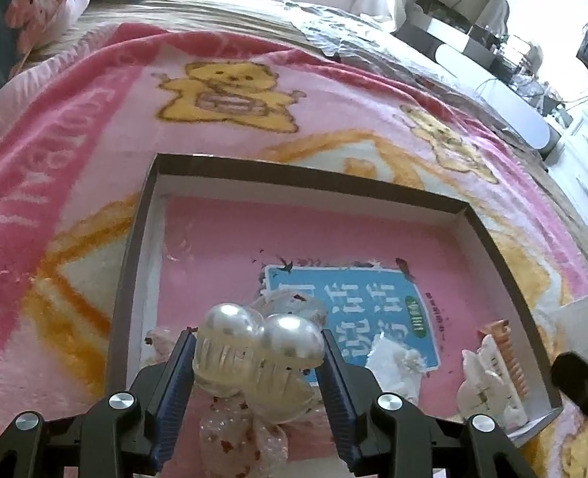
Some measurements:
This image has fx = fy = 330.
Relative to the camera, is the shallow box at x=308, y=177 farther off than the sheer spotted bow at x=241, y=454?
Yes

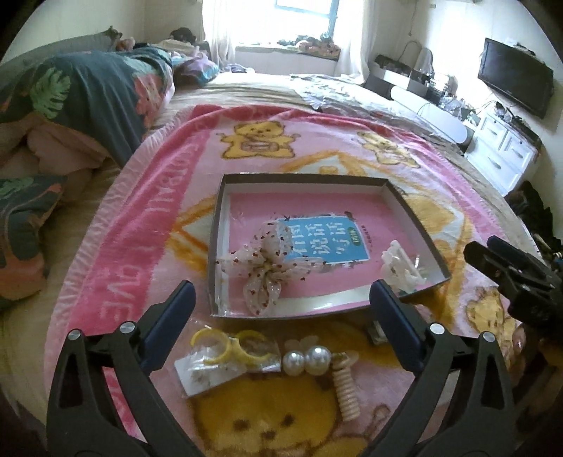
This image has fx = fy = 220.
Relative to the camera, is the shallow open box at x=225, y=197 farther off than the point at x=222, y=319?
Yes

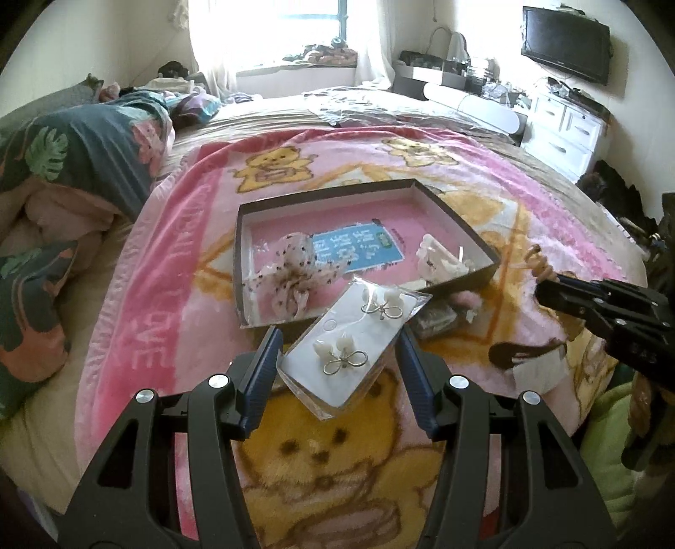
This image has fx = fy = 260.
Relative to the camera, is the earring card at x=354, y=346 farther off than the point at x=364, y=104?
No

